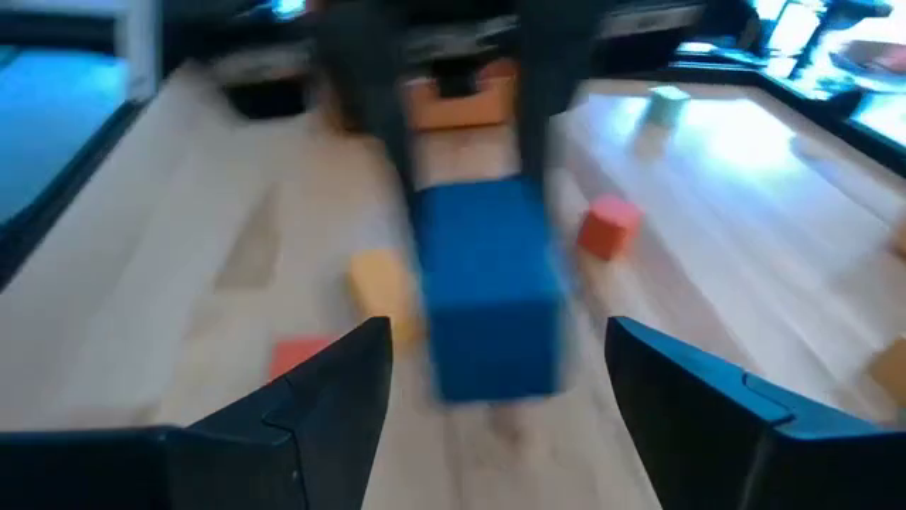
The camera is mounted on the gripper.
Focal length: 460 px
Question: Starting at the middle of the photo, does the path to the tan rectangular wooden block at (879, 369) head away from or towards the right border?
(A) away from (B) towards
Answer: B

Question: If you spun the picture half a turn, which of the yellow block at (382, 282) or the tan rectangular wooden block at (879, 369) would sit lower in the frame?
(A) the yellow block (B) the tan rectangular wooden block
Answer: A

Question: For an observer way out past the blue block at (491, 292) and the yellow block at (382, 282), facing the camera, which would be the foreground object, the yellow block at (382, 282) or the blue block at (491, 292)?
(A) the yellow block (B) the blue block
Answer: A

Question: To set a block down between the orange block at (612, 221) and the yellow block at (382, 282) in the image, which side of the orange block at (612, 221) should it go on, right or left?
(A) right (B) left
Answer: B

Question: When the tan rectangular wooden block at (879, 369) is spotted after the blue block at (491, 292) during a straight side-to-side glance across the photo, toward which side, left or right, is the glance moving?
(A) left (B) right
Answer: B

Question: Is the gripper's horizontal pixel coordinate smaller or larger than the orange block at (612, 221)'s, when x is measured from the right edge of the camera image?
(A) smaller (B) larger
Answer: B

